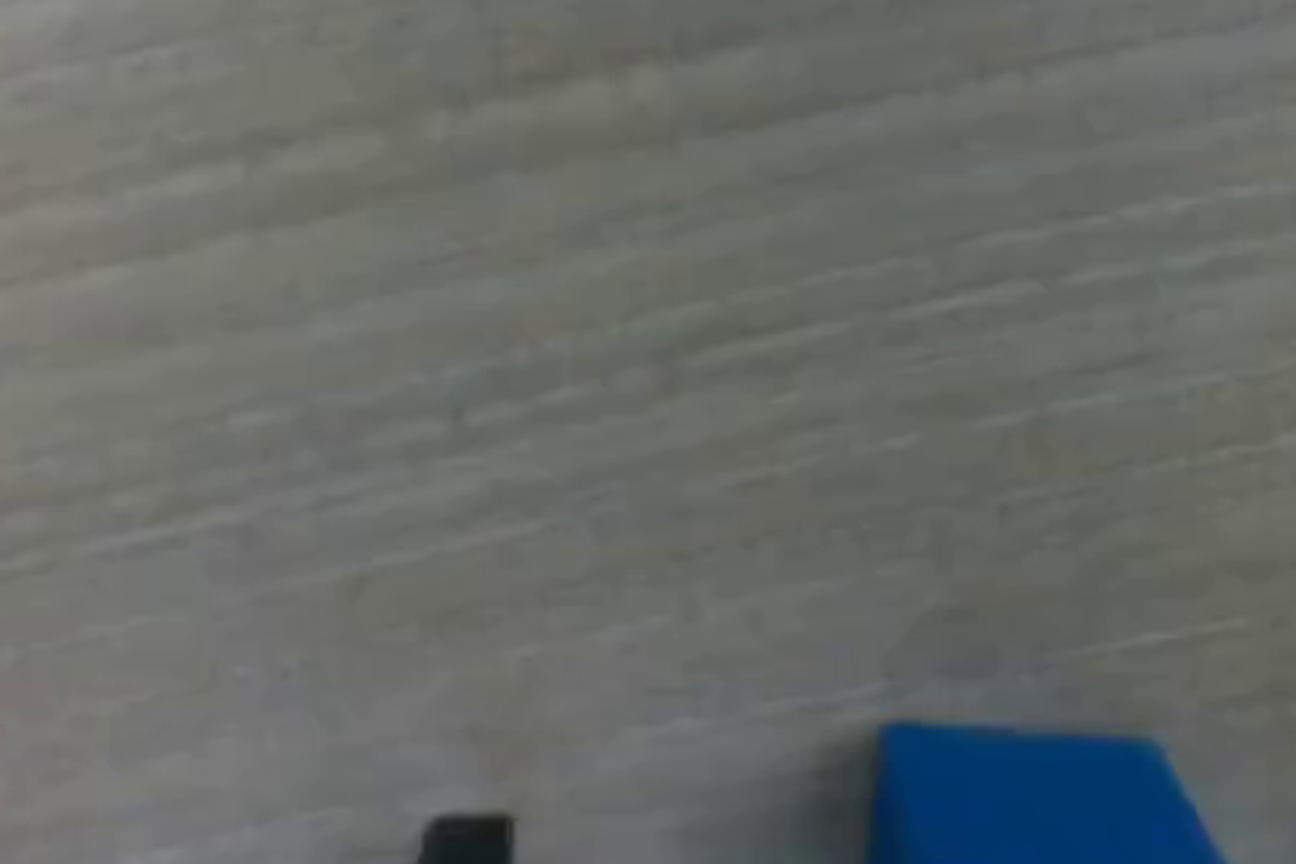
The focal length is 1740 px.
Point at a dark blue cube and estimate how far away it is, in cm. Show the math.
Pixel: (1011, 833)
Edges: (874, 829), (1203, 829)
Size in the image = 1203 - 874 = 329 px
Actual size ≈ 2.7 cm
Depth = focal length · actual size / size in the image = 1740 · 2.7 / 329 = 14.3 cm
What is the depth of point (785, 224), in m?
0.154
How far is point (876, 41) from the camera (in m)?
0.151
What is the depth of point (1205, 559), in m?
0.158
